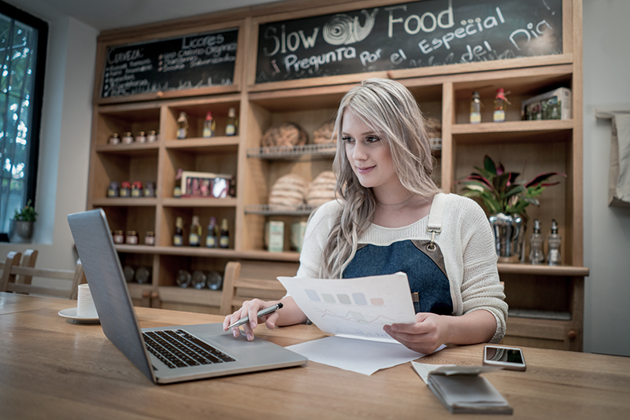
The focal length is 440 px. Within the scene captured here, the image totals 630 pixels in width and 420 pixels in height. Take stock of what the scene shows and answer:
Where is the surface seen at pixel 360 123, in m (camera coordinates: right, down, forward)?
(0.13, -0.24, 1.22)

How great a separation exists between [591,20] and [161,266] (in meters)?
2.92

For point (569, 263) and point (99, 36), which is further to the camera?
point (99, 36)

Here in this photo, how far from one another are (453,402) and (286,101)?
2348 mm

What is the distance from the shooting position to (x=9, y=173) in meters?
2.87

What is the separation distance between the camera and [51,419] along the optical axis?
1.70 ft

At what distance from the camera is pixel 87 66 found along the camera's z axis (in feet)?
10.4

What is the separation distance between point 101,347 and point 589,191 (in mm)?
2413

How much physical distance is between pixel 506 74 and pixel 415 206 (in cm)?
131

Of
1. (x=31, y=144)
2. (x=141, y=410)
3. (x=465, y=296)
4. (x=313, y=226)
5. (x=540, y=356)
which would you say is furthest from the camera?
(x=31, y=144)

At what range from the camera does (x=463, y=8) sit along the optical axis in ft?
7.61

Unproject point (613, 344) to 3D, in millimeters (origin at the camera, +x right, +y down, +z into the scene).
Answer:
(1535, 694, 2248)

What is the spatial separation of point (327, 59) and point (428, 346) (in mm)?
2113

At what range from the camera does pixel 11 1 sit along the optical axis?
280 cm

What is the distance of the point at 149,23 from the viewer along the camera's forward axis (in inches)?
120

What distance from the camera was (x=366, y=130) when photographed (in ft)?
3.98

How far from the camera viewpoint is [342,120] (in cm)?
132

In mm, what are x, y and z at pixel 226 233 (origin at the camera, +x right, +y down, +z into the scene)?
(-581, 158, 2873)

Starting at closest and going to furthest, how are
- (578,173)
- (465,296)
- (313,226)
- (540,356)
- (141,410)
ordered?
1. (141,410)
2. (540,356)
3. (465,296)
4. (313,226)
5. (578,173)

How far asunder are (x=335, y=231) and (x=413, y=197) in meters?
0.25

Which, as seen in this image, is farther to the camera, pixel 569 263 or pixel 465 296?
pixel 569 263

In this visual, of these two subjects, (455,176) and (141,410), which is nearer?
(141,410)

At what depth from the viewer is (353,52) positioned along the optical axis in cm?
252
